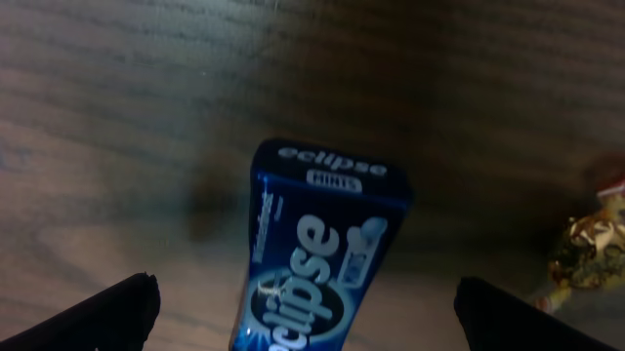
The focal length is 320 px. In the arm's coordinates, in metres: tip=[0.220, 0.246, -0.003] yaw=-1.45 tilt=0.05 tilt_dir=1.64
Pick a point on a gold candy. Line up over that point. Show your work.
Gold candy: at (586, 248)
Where the gripper would land: (311, 276)
Gap right in the picture ≈ 0.075 m
Gap up in the picture ≈ 0.017 m
Picture right, in the arm's axes = (cos(yaw), sin(yaw)) = (cos(-1.45), sin(-1.45)) = (0.121, -0.993)
Picture up, in the arm's axes = (-sin(yaw), cos(yaw)) = (0.993, 0.121)
Move = gap right × picture right + gap up × picture up = 0.075 × (0.121, -0.993) + 0.017 × (0.993, 0.121) = (0.026, -0.072) m
Target = tip + move = (0.220, 0.246) + (0.026, -0.072) = (0.246, 0.174) m
Distance to move = √(0.026² + (-0.072)²) = 0.077 m
Lined up before the move (within 0.02 m)? 0.077 ≥ 0.02, so no
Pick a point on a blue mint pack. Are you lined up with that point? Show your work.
Blue mint pack: at (322, 263)
Where the gripper would land: (311, 276)
Gap right in the picture ≈ 0.003 m
Gap up in the picture ≈ 0.017 m
Picture right, in the arm's axes = (cos(yaw), sin(yaw)) = (cos(-1.45), sin(-1.45)) = (0.121, -0.993)
Picture up, in the arm's axes = (-sin(yaw), cos(yaw)) = (0.993, 0.121)
Move = gap right × picture right + gap up × picture up = 0.003 × (0.121, -0.993) + 0.017 × (0.993, 0.121) = (0.017, -0.001) m
Target = tip + move = (0.220, 0.246) + (0.017, -0.001) = (0.237, 0.245) m
Distance to move = √(0.017² + (-0.001)²) = 0.017 m
Lined up (within 0.02 m)? 0.017 < 0.02, so yes
